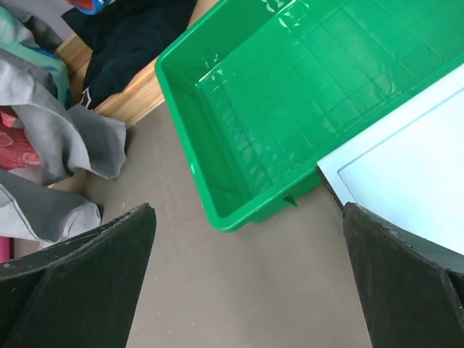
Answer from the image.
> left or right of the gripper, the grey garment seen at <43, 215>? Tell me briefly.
Left, that's it.
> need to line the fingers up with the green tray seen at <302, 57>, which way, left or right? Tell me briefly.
The answer is right.
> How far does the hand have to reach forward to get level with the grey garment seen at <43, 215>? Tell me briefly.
Close to 11.3 centimetres.
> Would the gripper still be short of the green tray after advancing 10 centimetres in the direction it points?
Yes
